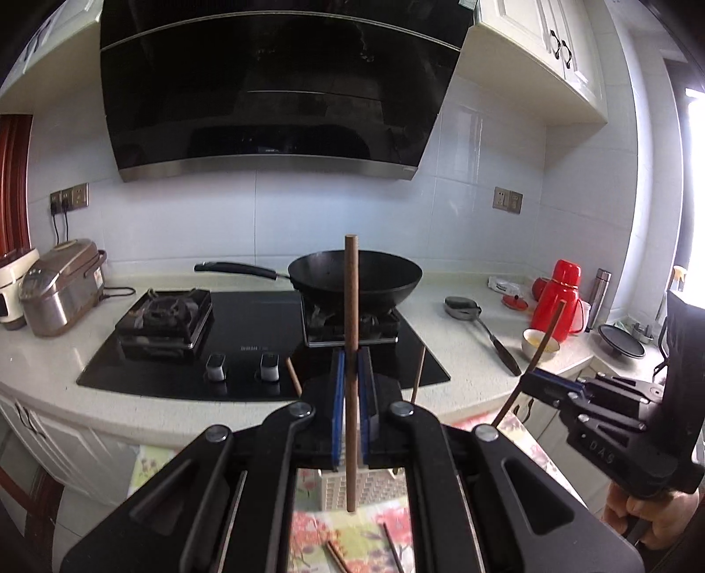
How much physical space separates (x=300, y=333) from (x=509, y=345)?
547 millimetres

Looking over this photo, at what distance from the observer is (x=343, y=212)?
0.85 m

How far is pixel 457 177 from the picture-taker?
0.89 m

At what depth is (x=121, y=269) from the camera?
724mm

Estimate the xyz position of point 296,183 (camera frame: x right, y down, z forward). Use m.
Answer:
(-0.168, -0.331, 0.782)

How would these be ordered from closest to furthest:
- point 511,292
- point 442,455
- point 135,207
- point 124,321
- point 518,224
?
point 442,455, point 124,321, point 135,207, point 511,292, point 518,224

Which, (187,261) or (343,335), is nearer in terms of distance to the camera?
(343,335)

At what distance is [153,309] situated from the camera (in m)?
0.53

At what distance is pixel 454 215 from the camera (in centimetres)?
94.9

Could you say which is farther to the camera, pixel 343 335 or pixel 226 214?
pixel 226 214

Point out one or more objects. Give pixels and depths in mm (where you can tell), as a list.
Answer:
- flowery desk (375, 533)
- white basket (361, 487): 292 mm
- brown chopstick (351, 353): 120 mm

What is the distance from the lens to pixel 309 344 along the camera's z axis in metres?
0.57

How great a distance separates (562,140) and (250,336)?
142.4cm

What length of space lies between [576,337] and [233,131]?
1202 mm

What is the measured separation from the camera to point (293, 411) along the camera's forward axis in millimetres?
78

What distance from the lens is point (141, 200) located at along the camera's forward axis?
662 mm

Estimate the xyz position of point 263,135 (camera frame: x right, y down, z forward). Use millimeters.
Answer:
(-222, -392, 581)

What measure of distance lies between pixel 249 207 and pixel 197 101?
0.38 meters
